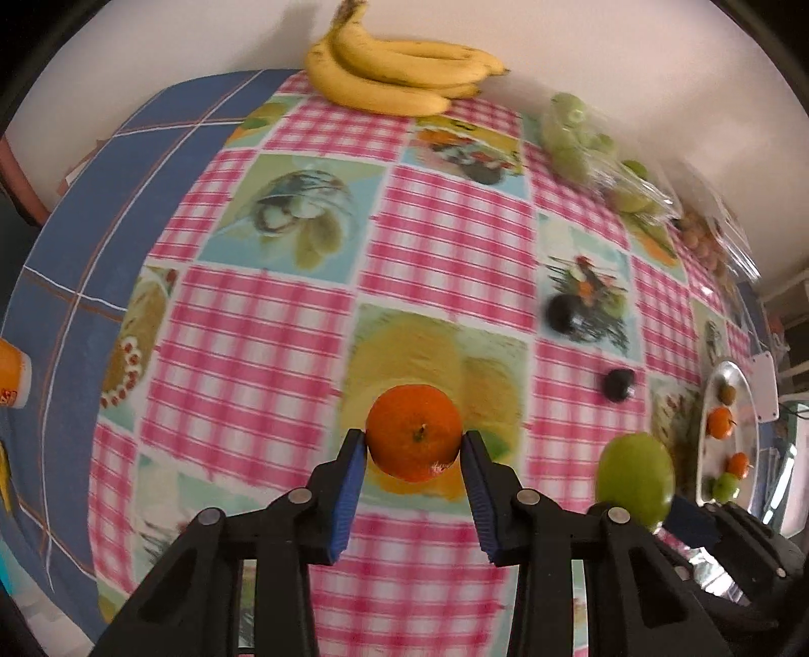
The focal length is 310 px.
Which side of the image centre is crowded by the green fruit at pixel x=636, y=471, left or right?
Right.
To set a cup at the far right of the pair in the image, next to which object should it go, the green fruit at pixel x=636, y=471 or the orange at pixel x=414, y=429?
The green fruit.
